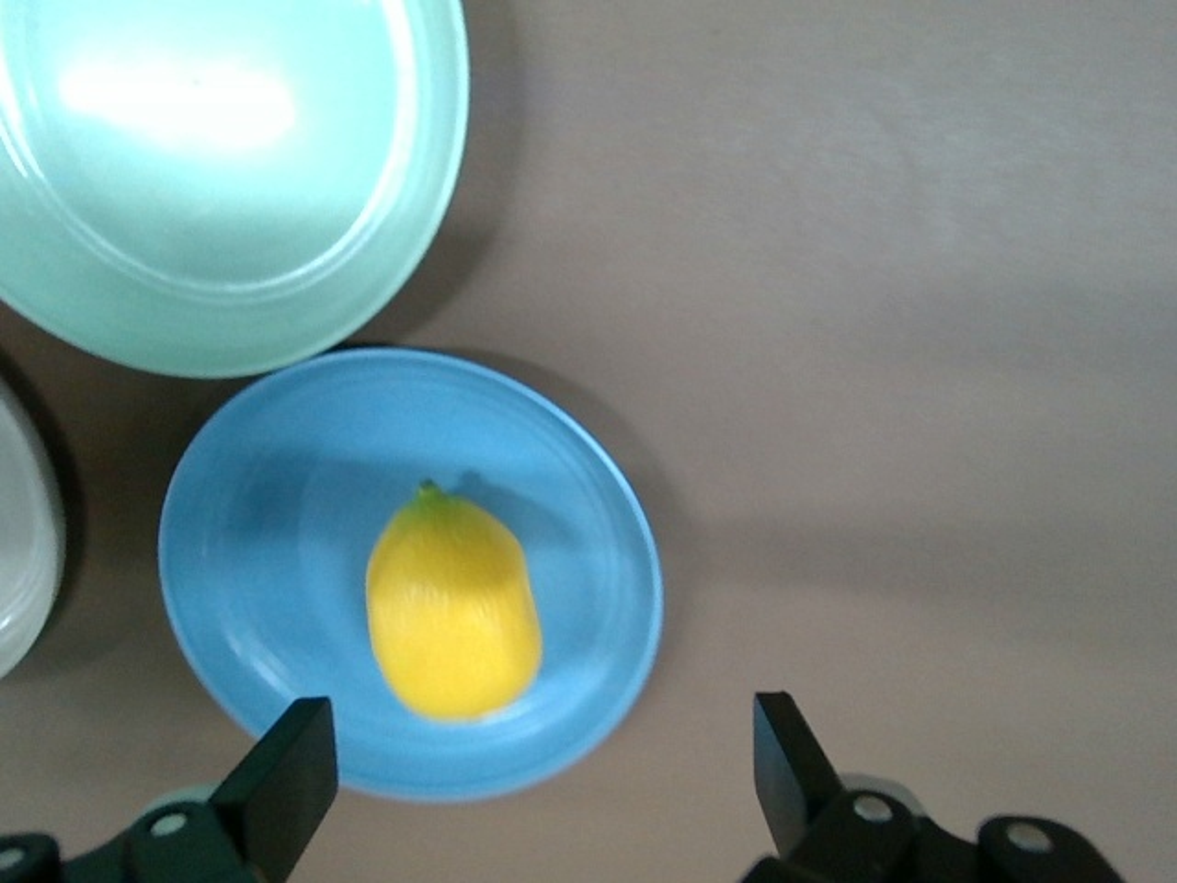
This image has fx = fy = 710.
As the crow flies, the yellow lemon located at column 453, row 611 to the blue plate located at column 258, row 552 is 10.8 cm.
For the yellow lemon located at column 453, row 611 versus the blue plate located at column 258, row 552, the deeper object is the blue plate.
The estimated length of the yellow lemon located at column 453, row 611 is 8.6 cm.
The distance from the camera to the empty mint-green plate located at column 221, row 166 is 24.7 cm.
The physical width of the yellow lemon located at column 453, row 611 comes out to 5.6 cm.
